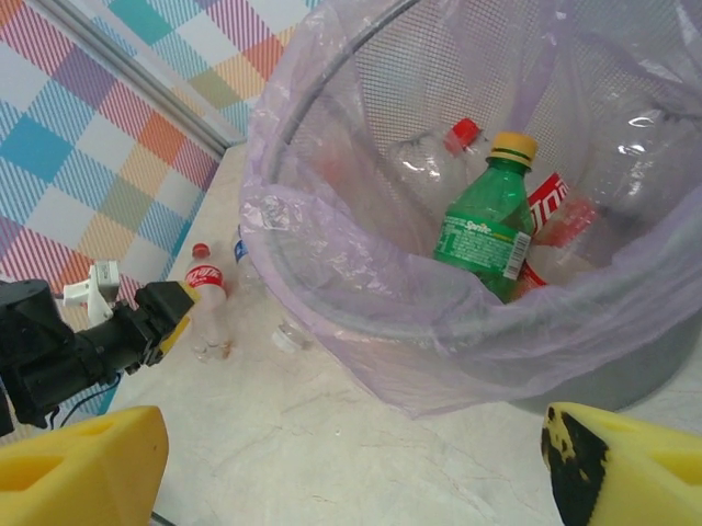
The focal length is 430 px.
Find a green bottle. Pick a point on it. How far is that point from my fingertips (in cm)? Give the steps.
Where the fingertips would meet: pixel (352, 426), depth ≈ 9.3 cm
Green bottle: pixel (483, 236), depth ≈ 28.2 cm
Forward = object depth - fingertip depth = 28.2 - 9.3 = 18.9 cm
Right of the fingertips ≈ 8.9 cm
Down from the fingertips ≈ -5.4 cm
Straight-line distance = √(forward² + right² + down²) = √(18.9² + 8.9² + (-5.4)²) = 21.6 cm
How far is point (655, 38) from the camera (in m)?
0.234
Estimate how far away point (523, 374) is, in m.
0.165
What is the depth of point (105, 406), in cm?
82.5
